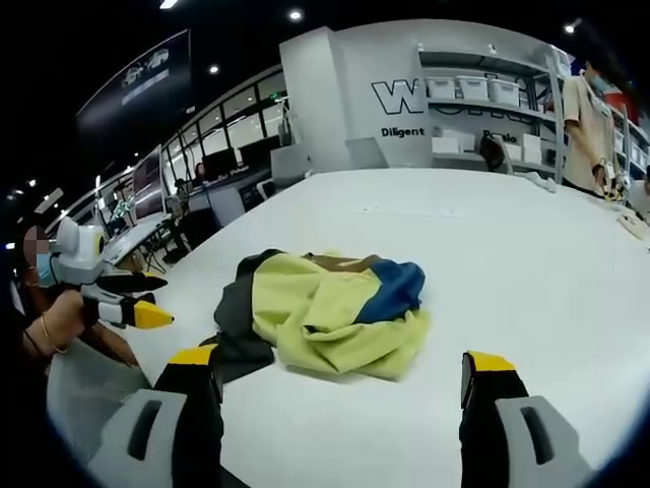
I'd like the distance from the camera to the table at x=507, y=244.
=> 0.323m.
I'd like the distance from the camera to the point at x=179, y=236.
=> 0.702m.
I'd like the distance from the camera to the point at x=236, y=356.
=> 0.223m.
